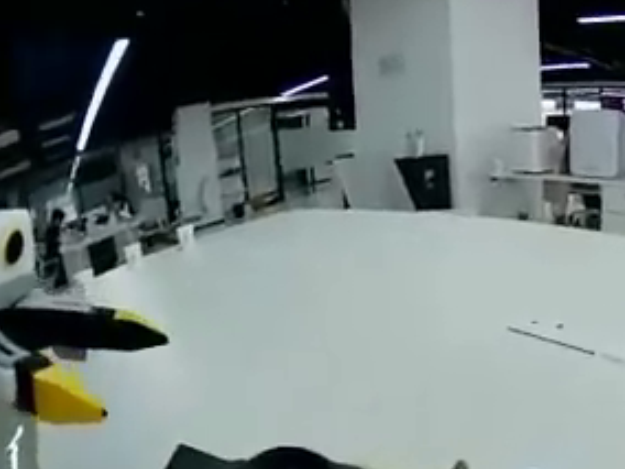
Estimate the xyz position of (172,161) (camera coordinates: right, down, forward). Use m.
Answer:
(-2.078, -1.142, 6.559)

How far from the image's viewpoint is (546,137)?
247.2 centimetres

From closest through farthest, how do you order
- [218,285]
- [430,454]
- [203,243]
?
[430,454] < [218,285] < [203,243]

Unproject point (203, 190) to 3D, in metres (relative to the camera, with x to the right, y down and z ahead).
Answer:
(-1.620, -0.707, 6.719)

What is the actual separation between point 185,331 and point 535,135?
2.370m

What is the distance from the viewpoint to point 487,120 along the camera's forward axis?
2989 millimetres

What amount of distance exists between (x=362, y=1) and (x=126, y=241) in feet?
11.858

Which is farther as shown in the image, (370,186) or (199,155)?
(199,155)

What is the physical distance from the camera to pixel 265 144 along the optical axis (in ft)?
22.835

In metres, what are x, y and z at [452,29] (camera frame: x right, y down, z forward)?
(0.765, -1.390, 2.769)

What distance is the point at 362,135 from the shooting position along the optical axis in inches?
142.85

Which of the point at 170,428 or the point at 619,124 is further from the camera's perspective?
the point at 619,124

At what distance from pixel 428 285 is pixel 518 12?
321.8cm

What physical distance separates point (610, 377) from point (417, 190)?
2.594m

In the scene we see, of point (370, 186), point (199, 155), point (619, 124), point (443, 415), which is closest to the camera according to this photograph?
point (443, 415)

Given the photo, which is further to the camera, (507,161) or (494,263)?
(507,161)

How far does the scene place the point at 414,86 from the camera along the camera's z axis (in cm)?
310.0

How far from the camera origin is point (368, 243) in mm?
1164

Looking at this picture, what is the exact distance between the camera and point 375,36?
10.956 feet

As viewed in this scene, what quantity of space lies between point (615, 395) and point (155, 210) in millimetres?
6653

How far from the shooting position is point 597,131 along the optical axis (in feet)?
6.995

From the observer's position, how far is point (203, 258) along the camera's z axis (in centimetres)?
145.0

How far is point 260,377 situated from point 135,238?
208.44 inches
